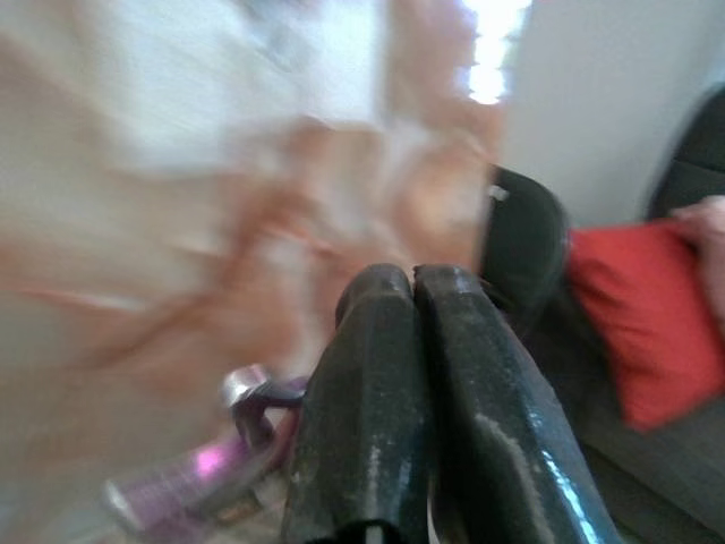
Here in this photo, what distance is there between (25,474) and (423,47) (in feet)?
0.744

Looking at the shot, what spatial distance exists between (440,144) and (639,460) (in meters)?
0.919

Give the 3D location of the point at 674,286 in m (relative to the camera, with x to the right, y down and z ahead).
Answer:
(0.579, 0.038, 0.835)

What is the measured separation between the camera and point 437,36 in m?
0.220

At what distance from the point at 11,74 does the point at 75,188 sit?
0.030 meters

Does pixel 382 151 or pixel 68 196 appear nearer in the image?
pixel 68 196

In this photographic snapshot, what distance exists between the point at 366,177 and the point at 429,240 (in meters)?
0.078

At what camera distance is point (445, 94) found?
0.240m

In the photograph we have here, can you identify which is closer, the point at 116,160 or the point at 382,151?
the point at 116,160

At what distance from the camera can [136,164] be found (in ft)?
0.440

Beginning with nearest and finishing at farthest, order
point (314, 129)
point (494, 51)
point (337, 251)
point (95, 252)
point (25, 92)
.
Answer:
point (25, 92)
point (95, 252)
point (314, 129)
point (337, 251)
point (494, 51)

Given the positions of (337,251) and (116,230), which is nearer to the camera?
(116,230)

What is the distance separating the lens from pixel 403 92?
8.45 inches

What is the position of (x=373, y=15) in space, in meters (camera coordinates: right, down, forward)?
(0.005, -0.102, 0.185)

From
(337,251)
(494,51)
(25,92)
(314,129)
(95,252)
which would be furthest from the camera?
(494,51)

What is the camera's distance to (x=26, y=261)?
120 millimetres

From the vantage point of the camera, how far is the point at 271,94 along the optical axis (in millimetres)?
161

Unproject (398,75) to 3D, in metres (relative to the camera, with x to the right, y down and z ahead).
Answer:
(0.017, -0.087, 0.208)

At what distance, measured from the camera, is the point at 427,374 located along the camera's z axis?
0.211 feet

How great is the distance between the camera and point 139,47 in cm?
12.5

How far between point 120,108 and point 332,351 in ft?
0.340

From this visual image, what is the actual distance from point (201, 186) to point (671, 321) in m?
0.904

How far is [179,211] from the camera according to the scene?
0.490 feet
